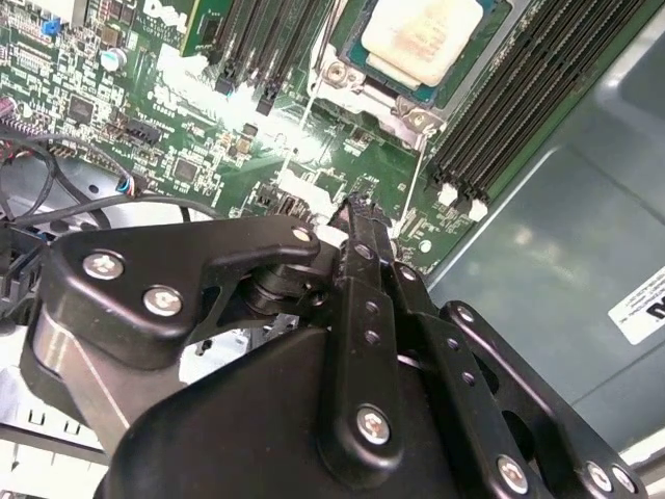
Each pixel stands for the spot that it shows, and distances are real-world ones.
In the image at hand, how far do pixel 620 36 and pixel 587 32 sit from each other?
0.055 feet

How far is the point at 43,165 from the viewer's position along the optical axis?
242 mm

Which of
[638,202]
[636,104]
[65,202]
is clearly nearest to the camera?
[638,202]

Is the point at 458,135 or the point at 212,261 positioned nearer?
the point at 212,261

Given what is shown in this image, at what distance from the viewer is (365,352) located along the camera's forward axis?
77mm

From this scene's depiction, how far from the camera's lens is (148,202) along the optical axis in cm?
25.5

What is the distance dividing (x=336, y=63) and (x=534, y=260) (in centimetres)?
13.0

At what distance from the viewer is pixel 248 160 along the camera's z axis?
0.740 feet

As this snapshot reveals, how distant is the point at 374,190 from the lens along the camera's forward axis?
23.5cm

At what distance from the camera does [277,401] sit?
0.066 metres

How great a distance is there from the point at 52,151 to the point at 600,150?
276mm

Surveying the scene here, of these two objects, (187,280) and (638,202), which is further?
(638,202)

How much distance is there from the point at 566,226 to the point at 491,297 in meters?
0.050

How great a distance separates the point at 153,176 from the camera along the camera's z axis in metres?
0.231

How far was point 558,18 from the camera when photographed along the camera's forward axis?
183mm

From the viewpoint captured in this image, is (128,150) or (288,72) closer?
(288,72)

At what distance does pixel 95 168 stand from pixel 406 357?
8.81 inches

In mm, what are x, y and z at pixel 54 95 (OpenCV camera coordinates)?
(-139, -77, 206)

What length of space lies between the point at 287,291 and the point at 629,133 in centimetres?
16.2

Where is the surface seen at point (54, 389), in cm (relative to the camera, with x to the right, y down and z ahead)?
(-5.0, 2.6, 7.3)

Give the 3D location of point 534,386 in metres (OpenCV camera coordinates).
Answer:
(0.050, 0.034, 0.101)

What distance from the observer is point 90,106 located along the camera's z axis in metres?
0.209

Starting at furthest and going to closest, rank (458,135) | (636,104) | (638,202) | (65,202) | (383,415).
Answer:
1. (65,202)
2. (458,135)
3. (636,104)
4. (638,202)
5. (383,415)
